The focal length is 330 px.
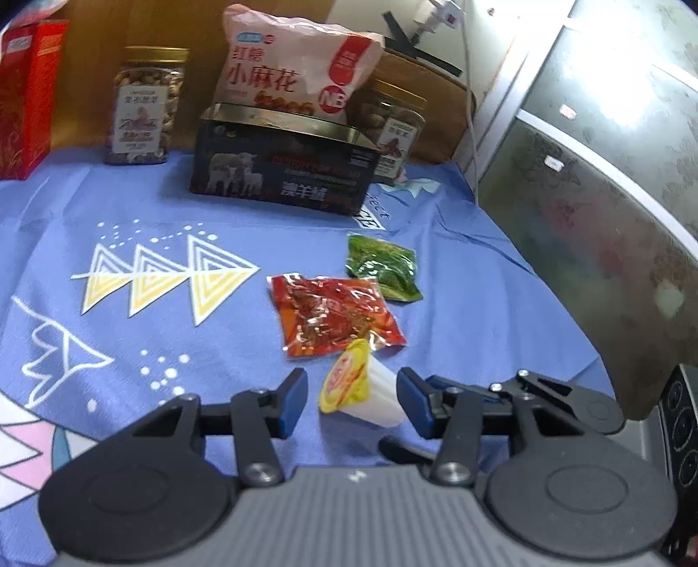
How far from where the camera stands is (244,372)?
17.8 cm

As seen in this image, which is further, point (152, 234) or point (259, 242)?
point (259, 242)

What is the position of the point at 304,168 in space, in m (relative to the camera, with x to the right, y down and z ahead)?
(-0.056, -0.138, 0.321)

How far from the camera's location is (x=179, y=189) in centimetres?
29.9

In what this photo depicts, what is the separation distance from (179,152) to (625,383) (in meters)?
0.817

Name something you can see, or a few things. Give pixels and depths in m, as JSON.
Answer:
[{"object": "pink snack bag", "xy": [297, 66], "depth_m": 0.345}, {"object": "yellow foil lid", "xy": [360, 391], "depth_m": 0.144}, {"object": "green foil packet", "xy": [384, 266], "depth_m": 0.298}, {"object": "dark rectangular tin", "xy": [284, 168], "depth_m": 0.316}, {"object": "blue patterned cloth", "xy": [144, 210], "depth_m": 0.245}, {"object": "red foil snack packet", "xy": [334, 314], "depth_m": 0.225}]

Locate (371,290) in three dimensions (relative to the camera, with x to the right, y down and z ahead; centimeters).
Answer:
(1.2, -0.8, 26.7)

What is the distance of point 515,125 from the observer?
56.0cm

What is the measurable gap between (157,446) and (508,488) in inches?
3.08

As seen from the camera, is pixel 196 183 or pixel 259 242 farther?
pixel 196 183

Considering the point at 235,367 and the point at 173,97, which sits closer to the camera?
the point at 235,367

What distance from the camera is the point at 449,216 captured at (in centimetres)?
48.7

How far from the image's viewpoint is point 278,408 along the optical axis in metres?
0.093

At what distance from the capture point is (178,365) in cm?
16.2

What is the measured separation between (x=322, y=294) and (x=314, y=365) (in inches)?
2.32

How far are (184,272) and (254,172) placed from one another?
14.8 cm

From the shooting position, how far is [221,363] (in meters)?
0.176

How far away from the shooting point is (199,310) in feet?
0.643
